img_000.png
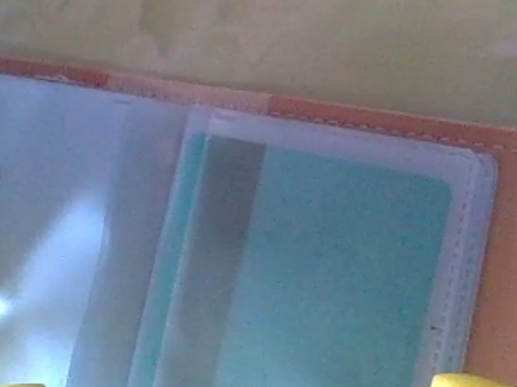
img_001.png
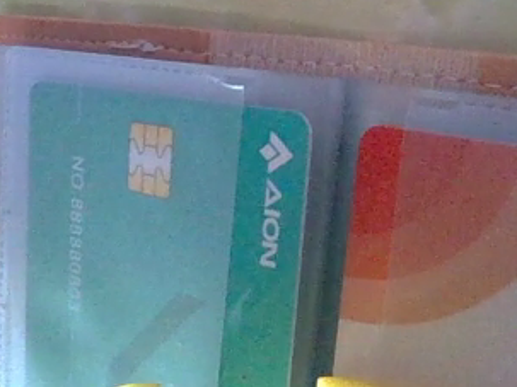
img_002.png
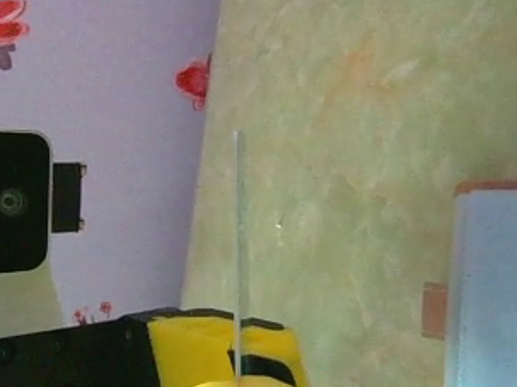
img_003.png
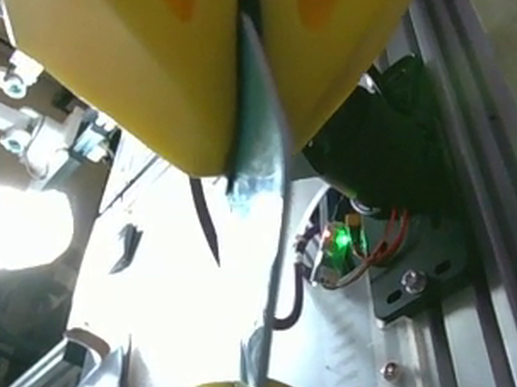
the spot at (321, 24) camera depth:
6.2 cm
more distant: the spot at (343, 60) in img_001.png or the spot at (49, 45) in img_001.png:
The spot at (49, 45) in img_001.png
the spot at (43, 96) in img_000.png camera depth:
14.6 cm
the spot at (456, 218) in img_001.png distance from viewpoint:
8.4 cm
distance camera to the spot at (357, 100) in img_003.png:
38.3 cm
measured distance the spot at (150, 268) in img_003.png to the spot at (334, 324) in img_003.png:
34.4 cm
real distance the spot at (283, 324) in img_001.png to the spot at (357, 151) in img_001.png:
2.9 cm
